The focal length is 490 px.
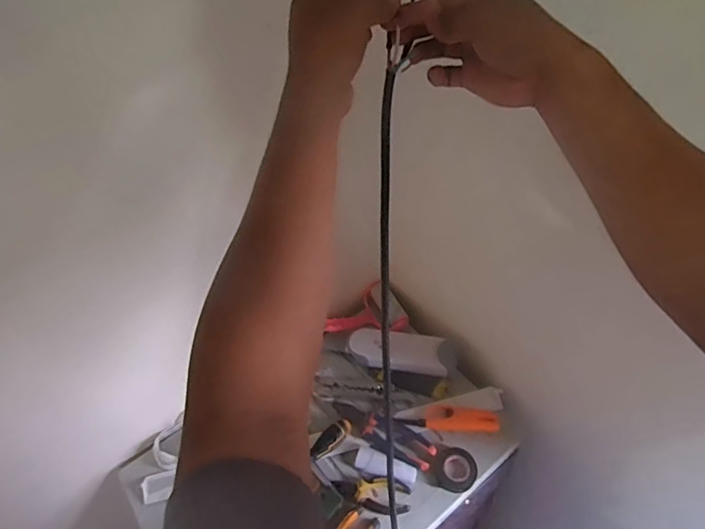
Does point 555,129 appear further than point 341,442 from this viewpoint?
No

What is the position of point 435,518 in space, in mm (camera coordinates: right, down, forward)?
(131, 401, 774)

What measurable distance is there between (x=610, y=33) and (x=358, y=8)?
322 mm

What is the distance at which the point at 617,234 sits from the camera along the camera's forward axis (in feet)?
1.302

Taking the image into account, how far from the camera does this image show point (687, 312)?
1.201 feet

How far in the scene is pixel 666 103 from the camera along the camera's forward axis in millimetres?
544

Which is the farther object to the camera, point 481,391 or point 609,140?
point 481,391

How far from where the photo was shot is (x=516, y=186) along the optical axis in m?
0.945

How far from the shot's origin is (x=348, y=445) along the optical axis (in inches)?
33.02

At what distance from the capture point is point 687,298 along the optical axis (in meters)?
0.362

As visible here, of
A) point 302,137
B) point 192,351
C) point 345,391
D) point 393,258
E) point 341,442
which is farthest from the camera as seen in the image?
point 393,258

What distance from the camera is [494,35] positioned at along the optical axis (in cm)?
40.2

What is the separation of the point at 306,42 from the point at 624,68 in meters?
0.387

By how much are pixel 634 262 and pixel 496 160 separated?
58.7 centimetres

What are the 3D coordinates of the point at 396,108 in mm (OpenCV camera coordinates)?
(85, -298, 937)

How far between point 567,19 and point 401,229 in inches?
20.68

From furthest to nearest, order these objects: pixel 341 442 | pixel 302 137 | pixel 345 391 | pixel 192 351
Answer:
pixel 345 391, pixel 341 442, pixel 302 137, pixel 192 351

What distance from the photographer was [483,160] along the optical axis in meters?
0.949

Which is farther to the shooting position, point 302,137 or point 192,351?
point 302,137

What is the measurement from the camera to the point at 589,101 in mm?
374

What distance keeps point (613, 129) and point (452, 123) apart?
595 millimetres

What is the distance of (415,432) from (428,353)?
14.5 centimetres

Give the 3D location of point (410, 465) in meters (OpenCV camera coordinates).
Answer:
(0.097, 0.336, 0.821)
